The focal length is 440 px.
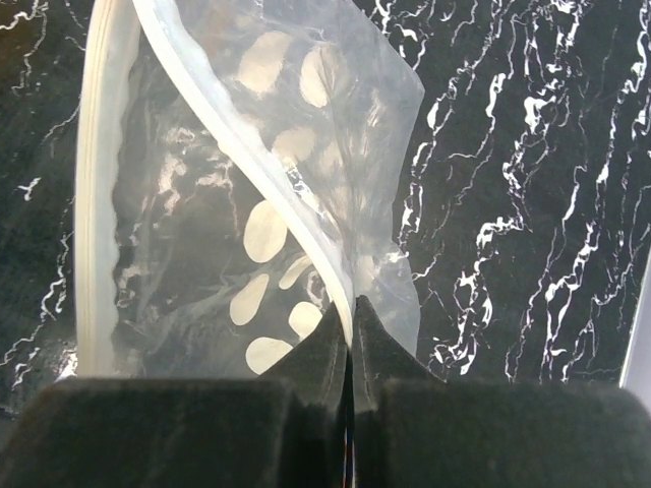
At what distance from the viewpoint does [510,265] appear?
434mm

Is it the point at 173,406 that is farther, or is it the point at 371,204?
the point at 371,204

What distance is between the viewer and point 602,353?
47.7 centimetres

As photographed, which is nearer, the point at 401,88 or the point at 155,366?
the point at 155,366

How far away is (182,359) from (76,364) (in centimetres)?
6.5

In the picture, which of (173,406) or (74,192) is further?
(74,192)

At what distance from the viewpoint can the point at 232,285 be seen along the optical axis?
1.093 ft

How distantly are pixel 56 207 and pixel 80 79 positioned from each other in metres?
0.09

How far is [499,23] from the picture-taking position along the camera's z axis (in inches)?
17.50

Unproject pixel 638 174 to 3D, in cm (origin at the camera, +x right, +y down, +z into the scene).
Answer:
(38.6, -8.6, 51.5)

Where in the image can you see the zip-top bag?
(230,235)

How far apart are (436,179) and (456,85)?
0.316 ft

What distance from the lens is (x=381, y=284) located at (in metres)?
0.38

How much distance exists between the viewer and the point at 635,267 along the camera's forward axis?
0.50 m

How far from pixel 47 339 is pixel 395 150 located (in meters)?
0.30

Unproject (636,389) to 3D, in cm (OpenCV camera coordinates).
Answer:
(38.0, 17.9, 50.8)

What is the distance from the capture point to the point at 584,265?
1.550 feet

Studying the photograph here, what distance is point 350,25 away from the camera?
1.239 feet
